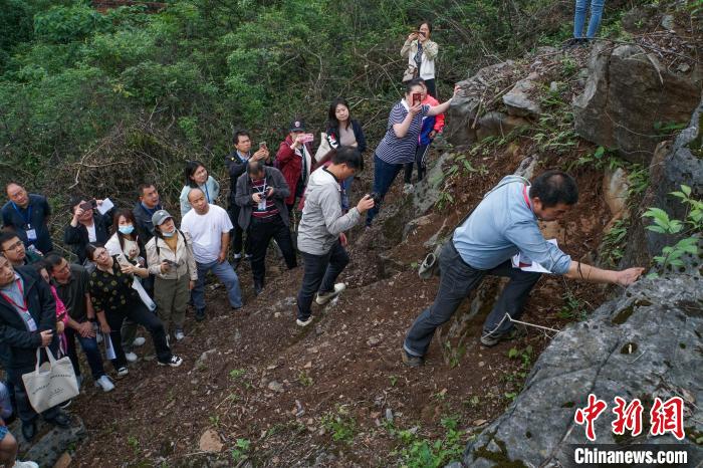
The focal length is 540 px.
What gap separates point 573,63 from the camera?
6.27 meters

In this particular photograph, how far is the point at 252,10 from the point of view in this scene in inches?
464

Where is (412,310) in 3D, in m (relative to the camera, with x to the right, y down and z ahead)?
(0.61, 0.77, 5.35)

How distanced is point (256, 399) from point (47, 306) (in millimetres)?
2180

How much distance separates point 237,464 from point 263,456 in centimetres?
25

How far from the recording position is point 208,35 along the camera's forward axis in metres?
11.9

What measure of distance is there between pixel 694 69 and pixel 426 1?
7586mm

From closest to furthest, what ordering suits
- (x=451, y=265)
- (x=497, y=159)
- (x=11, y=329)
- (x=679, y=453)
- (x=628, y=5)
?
(x=679, y=453)
(x=451, y=265)
(x=11, y=329)
(x=497, y=159)
(x=628, y=5)

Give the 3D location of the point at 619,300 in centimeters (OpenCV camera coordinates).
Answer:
(157, 39, 314)

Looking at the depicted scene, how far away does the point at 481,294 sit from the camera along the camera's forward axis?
186 inches

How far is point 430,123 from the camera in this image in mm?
7008

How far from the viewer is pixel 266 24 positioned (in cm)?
1080

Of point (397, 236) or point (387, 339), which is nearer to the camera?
point (387, 339)

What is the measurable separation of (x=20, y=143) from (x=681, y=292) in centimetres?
1140

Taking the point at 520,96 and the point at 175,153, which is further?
the point at 175,153

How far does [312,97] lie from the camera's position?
34.9 ft

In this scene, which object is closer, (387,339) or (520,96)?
(387,339)

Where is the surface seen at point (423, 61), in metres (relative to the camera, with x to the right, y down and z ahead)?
(1.14, -2.74, 8.55)

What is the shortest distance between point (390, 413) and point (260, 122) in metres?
7.42

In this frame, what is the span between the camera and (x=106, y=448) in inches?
213

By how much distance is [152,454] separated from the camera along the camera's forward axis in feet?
16.7

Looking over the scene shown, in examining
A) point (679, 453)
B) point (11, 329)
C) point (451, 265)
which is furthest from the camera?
point (11, 329)

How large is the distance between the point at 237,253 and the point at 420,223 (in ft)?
10.3
